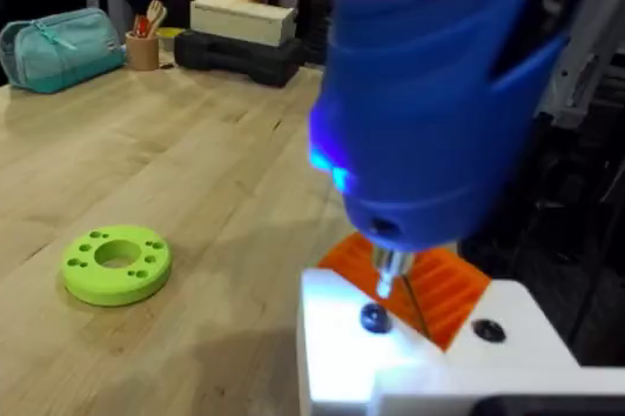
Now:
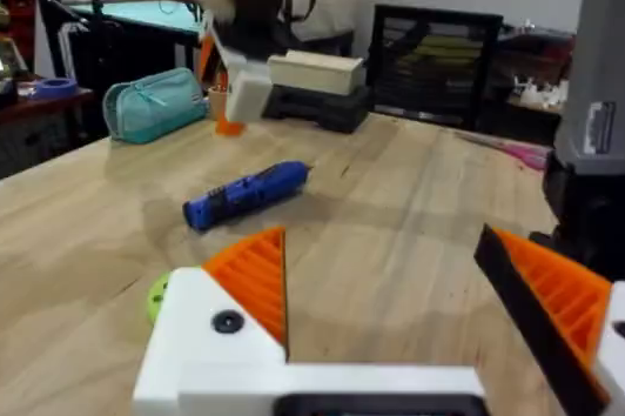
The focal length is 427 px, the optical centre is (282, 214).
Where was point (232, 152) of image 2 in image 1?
[155, 104]
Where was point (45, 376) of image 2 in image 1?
out of view
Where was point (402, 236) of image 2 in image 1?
[337, 190]
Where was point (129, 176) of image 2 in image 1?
[35, 129]
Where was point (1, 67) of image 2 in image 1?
out of view
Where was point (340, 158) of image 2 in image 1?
[272, 111]
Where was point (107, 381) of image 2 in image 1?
[15, 357]
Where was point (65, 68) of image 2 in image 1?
out of view
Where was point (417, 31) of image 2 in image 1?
out of view
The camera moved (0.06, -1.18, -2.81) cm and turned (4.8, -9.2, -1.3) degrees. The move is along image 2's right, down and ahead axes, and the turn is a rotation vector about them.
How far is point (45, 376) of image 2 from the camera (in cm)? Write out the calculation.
Match in image 1: out of view, so can't triangulate
Depth by eye ≈ 35.1 cm
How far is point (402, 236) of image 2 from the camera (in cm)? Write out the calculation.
Match in image 1: (337, 190)
Lens distortion: small
Without the rotation = (337, 190) rotated by (-4.8, 9.2, 1.3) degrees = (409, 228)
Shift in y = 228 - 236 = -8 px, too small to triangulate
Depth by eye ≈ 55.9 cm
